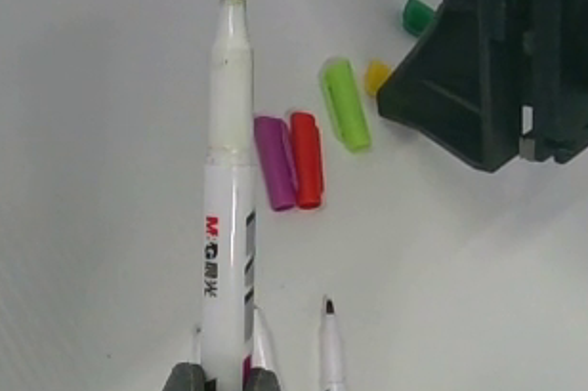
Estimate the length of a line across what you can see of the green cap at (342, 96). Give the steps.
True size ≈ 4.5 cm
Opposite edges: (332, 59), (357, 151)
Apparent size = √((357 - 332)² + (151 - 59)²) = 95 px
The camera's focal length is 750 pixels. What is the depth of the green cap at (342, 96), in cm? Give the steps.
Distance from the camera = focal length · true size / apparent size = 750 · 4.5 / 95 = 35.5 cm
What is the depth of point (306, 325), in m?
0.314
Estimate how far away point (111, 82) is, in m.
0.309
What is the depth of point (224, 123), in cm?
13.3
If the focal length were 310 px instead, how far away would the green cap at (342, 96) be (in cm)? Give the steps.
Distance from the camera = focal length · true size / apparent size = 310 · 4.5 / 95 = 14.7 cm
